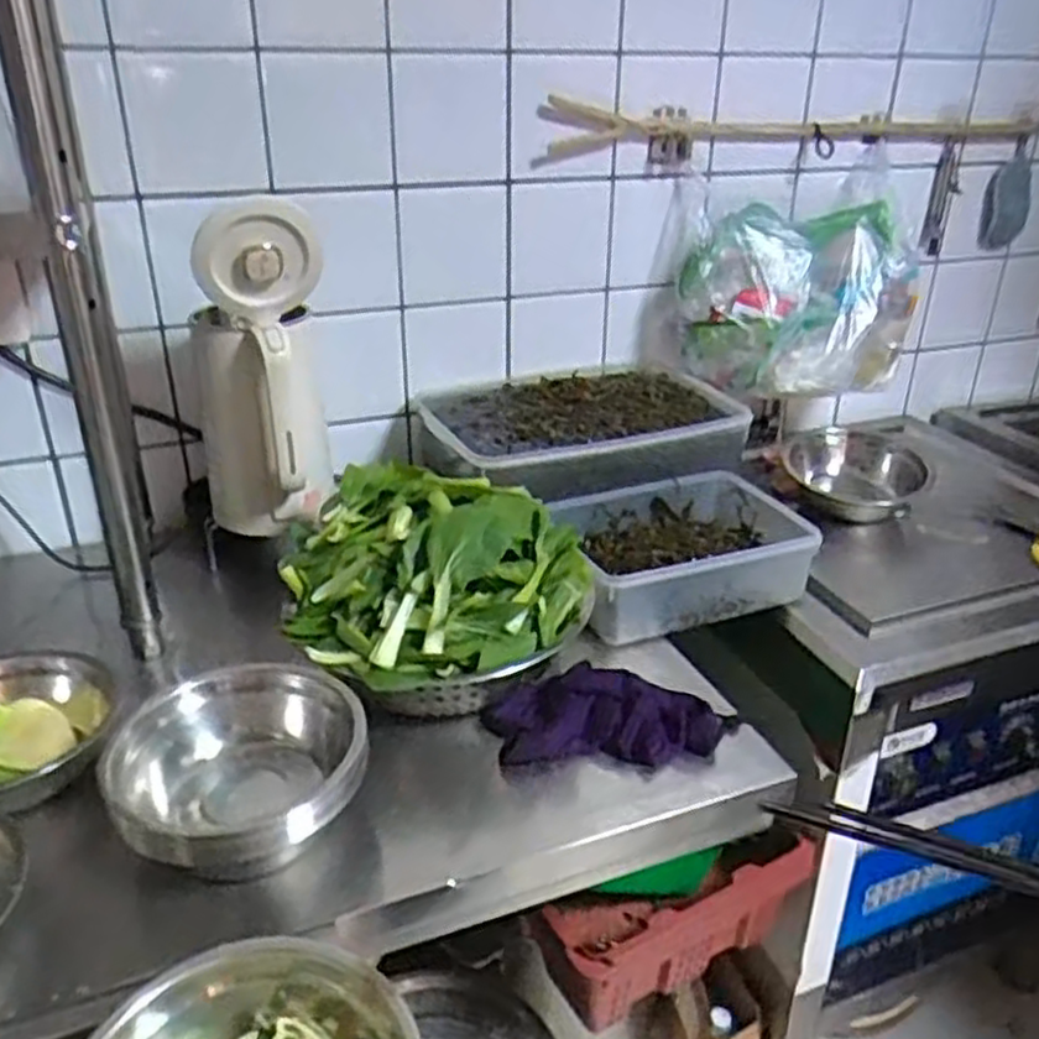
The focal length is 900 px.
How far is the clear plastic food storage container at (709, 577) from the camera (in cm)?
104.4
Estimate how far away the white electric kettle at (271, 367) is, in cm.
100.5
